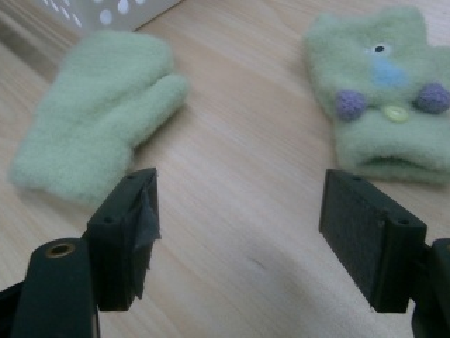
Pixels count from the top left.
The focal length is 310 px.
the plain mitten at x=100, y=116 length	109 millimetres
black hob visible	No
